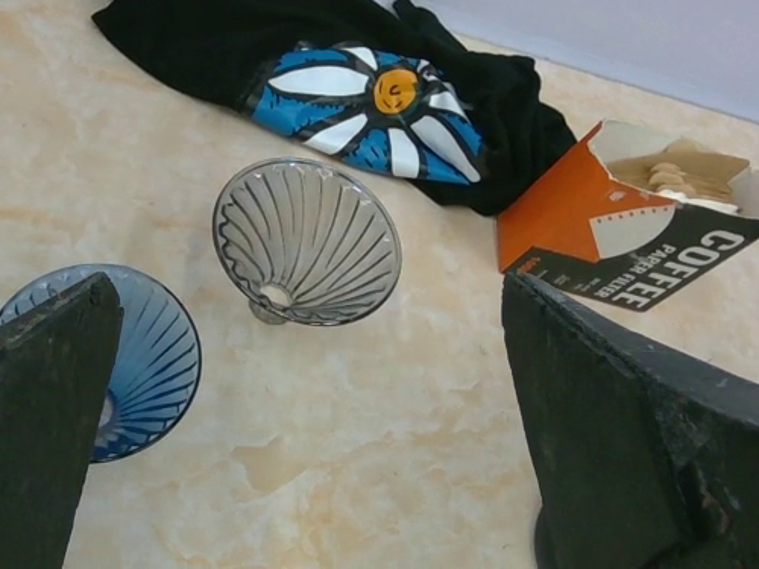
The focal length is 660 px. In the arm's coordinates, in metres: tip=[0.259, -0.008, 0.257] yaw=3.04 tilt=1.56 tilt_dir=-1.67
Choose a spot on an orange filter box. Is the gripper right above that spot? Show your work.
Orange filter box: at (614, 235)
Where the gripper would land: (168, 541)
Offset right in the picture ≈ 0.269 m
Offset up in the picture ≈ 0.195 m
Picture right, in the arm's axes = (cos(yaw), sin(yaw)) = (cos(3.04), sin(3.04)) = (-0.995, 0.101)
Picture up, in the arm's axes = (-sin(yaw), cos(yaw)) = (-0.101, -0.995)
Move = offset right × picture right + offset up × picture up = 0.269 × (-0.995, 0.101) + 0.195 × (-0.101, -0.995) = (-0.287, -0.167) m
Goal = tip + move = (0.259, -0.008) + (-0.287, -0.167) = (-0.028, -0.175) m
Length of the move = √((-0.287)² + (-0.167)²) = 0.332 m
Lined up (within 0.02 m)? 0.332 ≥ 0.02, so no
